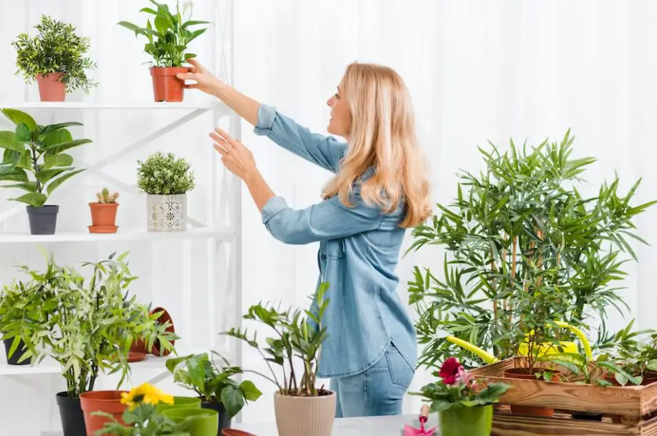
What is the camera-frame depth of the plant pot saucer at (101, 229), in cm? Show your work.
Edge pixels: (88, 229), (117, 229)
Real span across the view ≈ 9.6 cm
Span in pixels = 117 - 88 = 29 px
Focal length ≈ 1550 px
Distance from the camera = focal length · real span / span in pixels = 1550 · 9.6 / 29 = 513.1 cm
